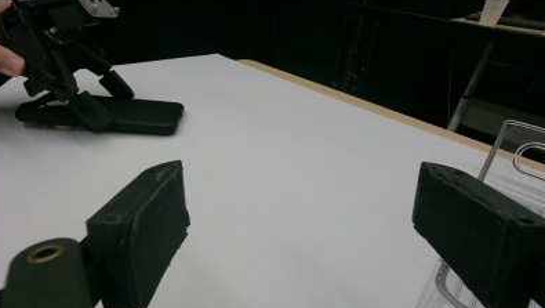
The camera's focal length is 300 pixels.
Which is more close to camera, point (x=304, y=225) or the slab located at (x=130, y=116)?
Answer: point (x=304, y=225)
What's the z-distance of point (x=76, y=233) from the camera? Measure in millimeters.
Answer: around 213 mm
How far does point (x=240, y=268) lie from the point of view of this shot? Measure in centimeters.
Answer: around 20.1 cm
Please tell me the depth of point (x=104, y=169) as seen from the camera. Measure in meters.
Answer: around 0.279 m
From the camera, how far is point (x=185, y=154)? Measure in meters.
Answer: around 0.315 m
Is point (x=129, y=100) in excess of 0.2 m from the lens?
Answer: yep
